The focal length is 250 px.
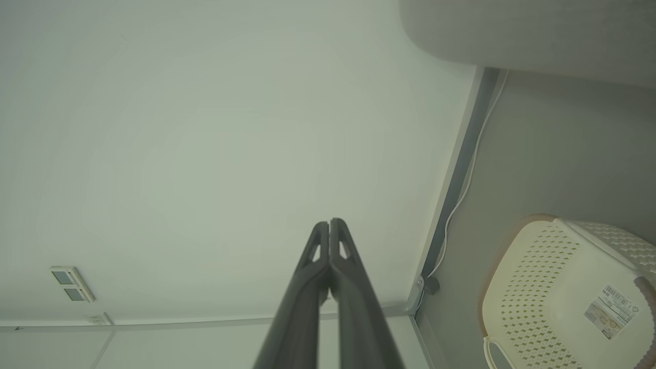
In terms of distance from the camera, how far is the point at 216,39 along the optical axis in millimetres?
597

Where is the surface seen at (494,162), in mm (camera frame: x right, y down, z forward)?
(451, -61, 689)

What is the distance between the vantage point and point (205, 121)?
662mm

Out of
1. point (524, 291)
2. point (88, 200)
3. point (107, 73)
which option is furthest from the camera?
point (88, 200)

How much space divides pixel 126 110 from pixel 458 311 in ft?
3.685

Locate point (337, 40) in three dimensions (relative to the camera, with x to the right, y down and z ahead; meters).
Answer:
(0.021, -0.346, 0.636)

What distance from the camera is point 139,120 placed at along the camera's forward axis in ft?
2.088

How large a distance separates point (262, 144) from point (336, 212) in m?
0.312

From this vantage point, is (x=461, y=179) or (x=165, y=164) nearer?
(x=165, y=164)

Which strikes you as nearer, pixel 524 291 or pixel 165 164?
pixel 524 291

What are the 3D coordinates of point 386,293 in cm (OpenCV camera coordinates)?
(23.5, 44.1, 99.6)

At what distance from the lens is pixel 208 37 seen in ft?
1.945

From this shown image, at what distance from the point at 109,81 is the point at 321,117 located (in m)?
0.511

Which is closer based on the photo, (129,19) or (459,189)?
(129,19)

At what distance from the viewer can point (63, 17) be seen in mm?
529

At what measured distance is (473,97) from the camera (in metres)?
0.724

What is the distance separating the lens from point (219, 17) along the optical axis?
58.1 cm

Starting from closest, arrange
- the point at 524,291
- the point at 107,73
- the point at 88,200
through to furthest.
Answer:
the point at 524,291 < the point at 107,73 < the point at 88,200

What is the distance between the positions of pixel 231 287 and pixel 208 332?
0.261 meters

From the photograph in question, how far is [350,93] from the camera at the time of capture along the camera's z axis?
68.7 cm

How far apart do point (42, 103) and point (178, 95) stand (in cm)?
32.3

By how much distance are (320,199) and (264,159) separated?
8.26 inches

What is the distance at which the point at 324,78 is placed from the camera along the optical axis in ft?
2.183
